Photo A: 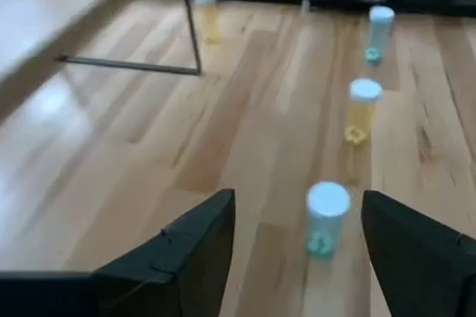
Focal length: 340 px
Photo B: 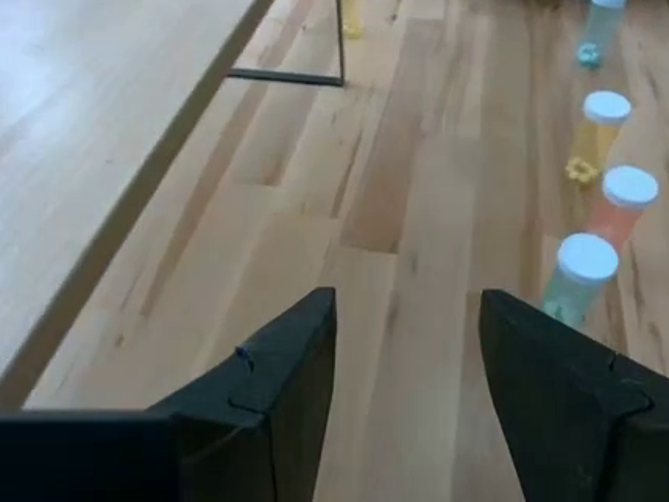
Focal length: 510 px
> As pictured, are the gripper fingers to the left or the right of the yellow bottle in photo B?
left
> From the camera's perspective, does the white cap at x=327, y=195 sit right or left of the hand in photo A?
right
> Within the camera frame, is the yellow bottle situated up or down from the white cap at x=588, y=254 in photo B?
up
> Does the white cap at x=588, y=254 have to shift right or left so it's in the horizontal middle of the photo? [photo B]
left
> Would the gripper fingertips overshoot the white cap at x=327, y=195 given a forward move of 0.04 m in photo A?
no
